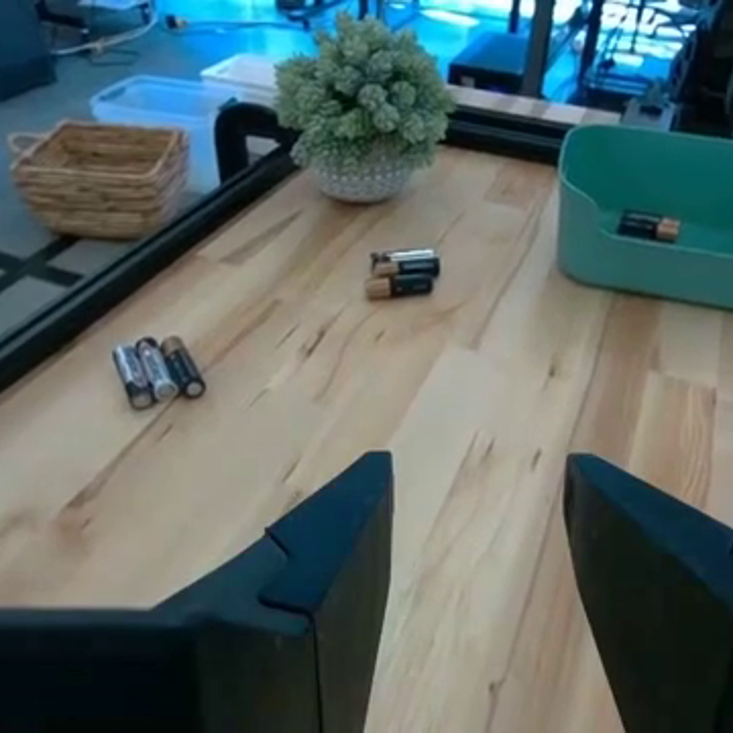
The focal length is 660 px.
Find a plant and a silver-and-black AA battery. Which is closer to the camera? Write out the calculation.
Plant: at (365, 100), depth ~ 50.2 cm
Silver-and-black AA battery: at (129, 367), depth ~ 39.3 cm
Compare the depths: 39.3 < 50.2
Closer: silver-and-black AA battery
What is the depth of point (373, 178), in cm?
55.4
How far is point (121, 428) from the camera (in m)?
0.374
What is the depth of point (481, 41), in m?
2.393
